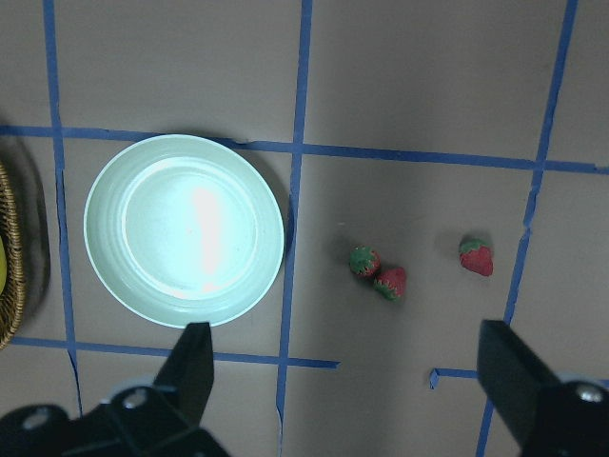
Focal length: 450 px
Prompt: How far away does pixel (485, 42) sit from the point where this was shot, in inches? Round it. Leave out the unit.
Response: 16

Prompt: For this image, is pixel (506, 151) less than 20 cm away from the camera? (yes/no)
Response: No.

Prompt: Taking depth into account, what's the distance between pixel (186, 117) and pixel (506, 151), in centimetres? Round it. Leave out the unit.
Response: 31

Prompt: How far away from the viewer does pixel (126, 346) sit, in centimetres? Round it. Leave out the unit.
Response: 49

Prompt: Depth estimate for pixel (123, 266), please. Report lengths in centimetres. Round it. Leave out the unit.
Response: 46

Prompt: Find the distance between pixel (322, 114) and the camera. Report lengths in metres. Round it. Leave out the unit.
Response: 0.43

